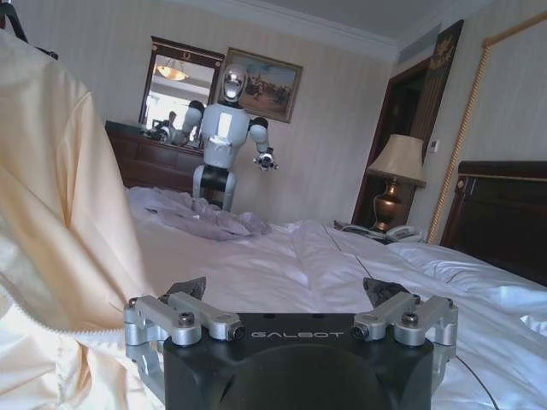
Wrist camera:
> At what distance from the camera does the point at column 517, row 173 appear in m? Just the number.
1.59
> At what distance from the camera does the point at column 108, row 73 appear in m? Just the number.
3.46
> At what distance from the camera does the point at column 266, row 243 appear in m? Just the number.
1.23
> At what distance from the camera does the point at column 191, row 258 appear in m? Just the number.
0.87
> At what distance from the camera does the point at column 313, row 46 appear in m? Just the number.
3.57
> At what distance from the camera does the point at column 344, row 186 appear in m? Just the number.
3.80
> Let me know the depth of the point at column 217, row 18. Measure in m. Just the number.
3.46
